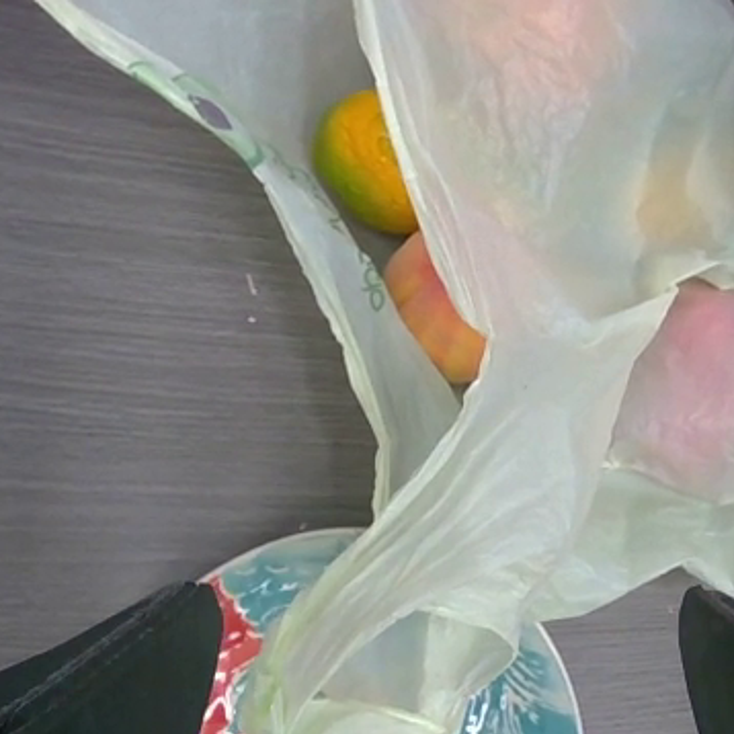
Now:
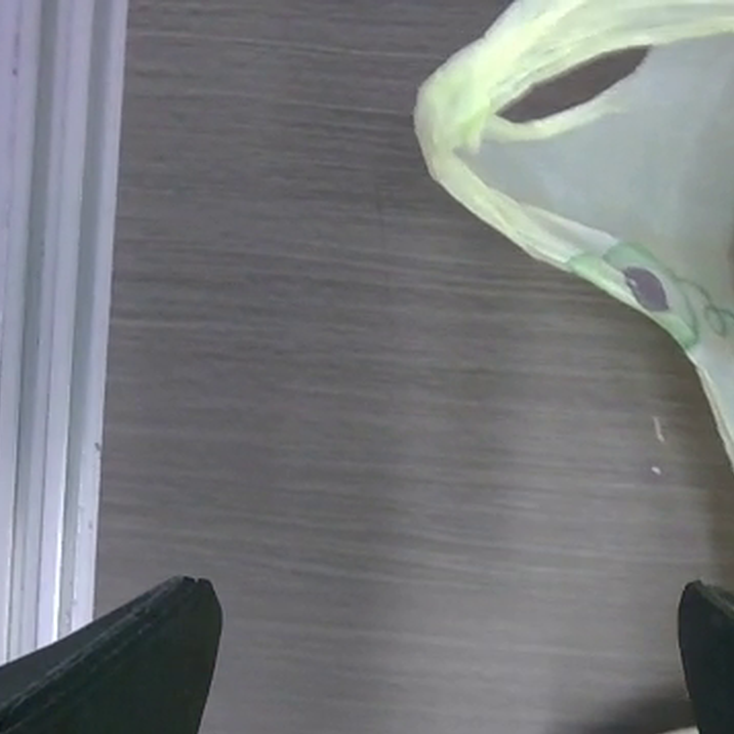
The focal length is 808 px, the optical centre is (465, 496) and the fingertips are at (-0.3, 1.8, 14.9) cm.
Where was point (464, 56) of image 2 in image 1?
out of view
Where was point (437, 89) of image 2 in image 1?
out of view
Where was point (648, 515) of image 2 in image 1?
[247, 360]
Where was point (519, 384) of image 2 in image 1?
[113, 239]
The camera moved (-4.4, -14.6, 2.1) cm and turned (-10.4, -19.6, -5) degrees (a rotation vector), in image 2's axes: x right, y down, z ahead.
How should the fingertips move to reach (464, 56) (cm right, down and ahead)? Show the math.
In image 1: out of view, so can't triangulate
Estimated depth: about 21.5 cm
Right of the camera = (x - centre x) * depth / focal length = (464 - 465) * 21.5 / 808 = 0.0 cm
Down from the camera = (y - centre y) * depth / focal length = (56 - 496) * 21.5 / 808 = -11.7 cm
Offset = (right, down, depth) - fingertips = (0.0, -11.7, 21.5) - (-0.3, 1.8, 14.9) = (0.3, -13.5, 6.6) cm
Between the fingers? no
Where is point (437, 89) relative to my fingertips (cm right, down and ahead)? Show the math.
In image 1: out of view, so can't triangulate
Estimated depth: about 22.0 cm
Right of the camera = (x - centre x) * depth / focal length = (437 - 465) * 22.0 / 808 = -0.8 cm
Down from the camera = (y - centre y) * depth / focal length = (89 - 496) * 22.0 / 808 = -11.1 cm
Offset = (right, down, depth) - fingertips = (-0.8, -11.1, 22.0) - (-0.3, 1.8, 14.9) = (-0.5, -12.9, 7.1) cm
Between the fingers? no
